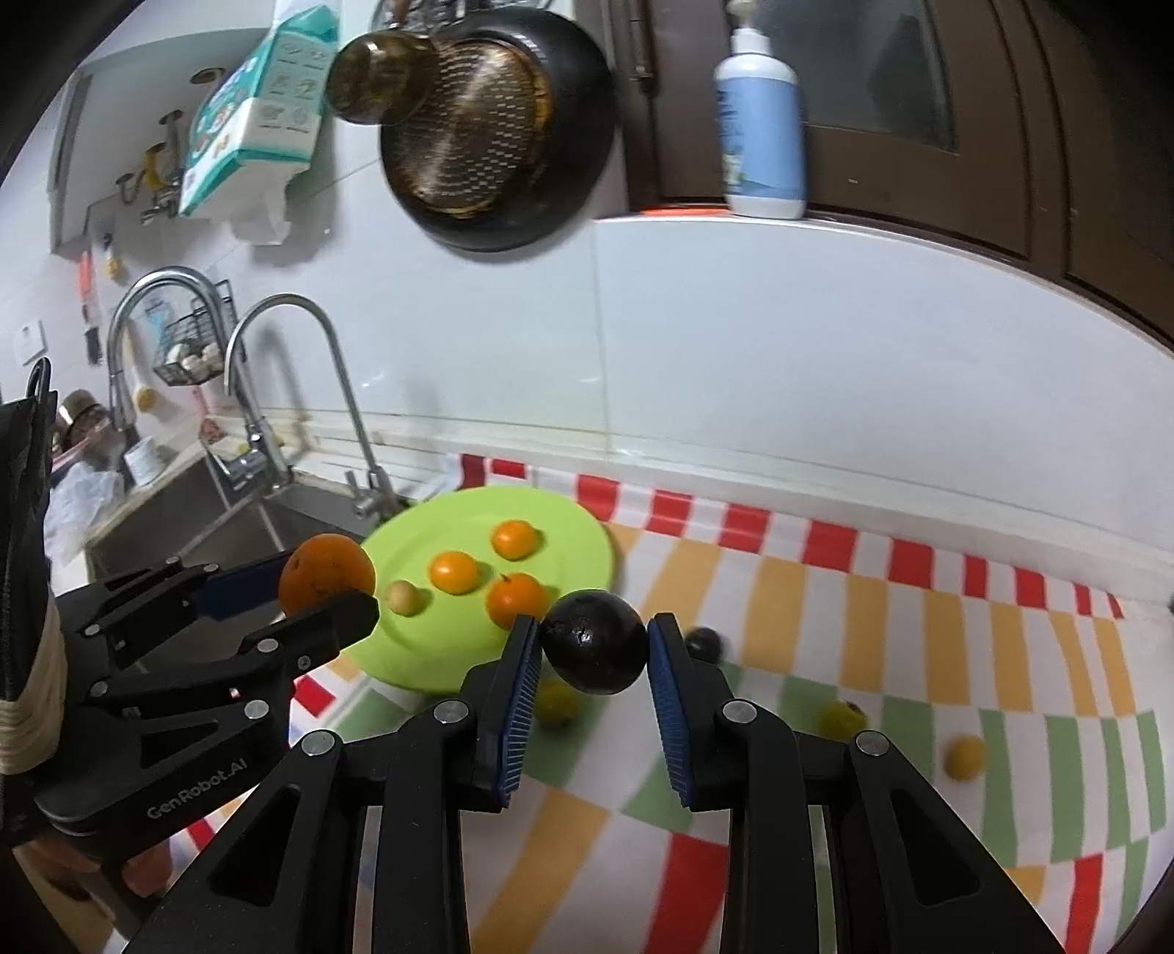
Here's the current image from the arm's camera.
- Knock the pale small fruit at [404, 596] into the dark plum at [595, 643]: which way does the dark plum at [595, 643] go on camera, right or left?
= right
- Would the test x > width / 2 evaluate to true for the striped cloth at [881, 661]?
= yes
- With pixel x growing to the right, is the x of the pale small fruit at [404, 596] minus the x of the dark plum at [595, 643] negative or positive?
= negative
